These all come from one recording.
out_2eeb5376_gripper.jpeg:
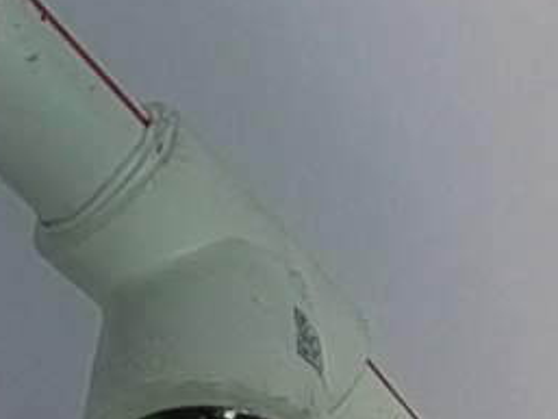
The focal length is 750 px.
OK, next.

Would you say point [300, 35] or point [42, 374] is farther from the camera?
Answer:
That would be point [42, 374].
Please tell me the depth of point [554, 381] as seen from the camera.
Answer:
Its depth is about 20 in.
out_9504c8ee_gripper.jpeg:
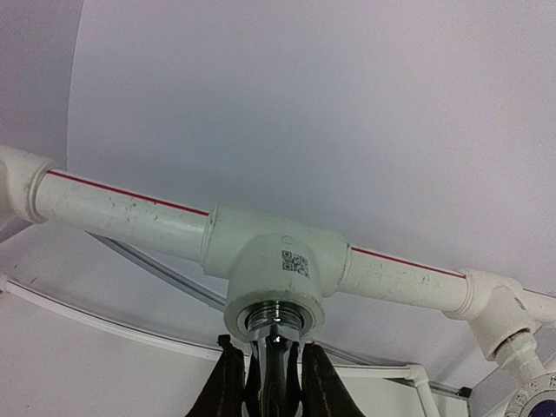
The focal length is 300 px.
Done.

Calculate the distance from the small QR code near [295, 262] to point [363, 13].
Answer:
16 in or so.
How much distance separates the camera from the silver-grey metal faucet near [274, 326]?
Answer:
4 in or so.
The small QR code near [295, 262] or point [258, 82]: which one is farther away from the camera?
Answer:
I'd go with point [258, 82].
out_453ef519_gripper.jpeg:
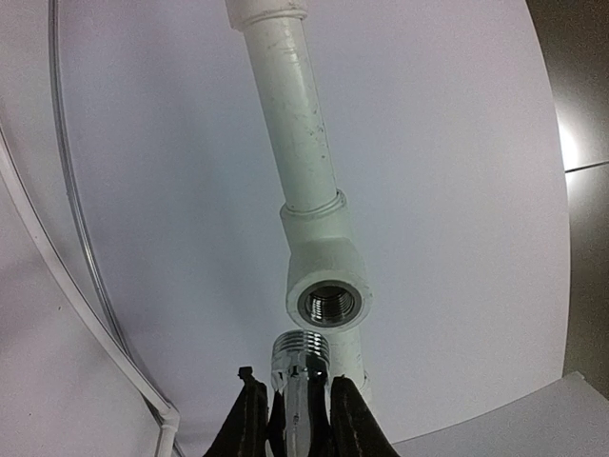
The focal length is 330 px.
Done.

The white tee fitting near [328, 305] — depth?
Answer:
About 6 in from the camera.
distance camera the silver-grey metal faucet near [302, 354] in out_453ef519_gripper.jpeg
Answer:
The depth is 4 in.
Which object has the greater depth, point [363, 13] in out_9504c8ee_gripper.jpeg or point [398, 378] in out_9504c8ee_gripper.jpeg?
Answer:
That's point [398, 378] in out_9504c8ee_gripper.jpeg.
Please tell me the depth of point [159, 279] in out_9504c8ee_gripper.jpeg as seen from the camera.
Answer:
Depth: 23 in.
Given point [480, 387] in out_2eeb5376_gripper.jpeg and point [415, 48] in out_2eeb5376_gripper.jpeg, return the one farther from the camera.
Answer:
Point [480, 387] in out_2eeb5376_gripper.jpeg, by depth.
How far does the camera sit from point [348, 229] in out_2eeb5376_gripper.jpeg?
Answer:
Around 19 in.
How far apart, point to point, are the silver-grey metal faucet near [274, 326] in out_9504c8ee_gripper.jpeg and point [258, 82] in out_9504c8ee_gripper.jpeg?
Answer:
Around 16 in.
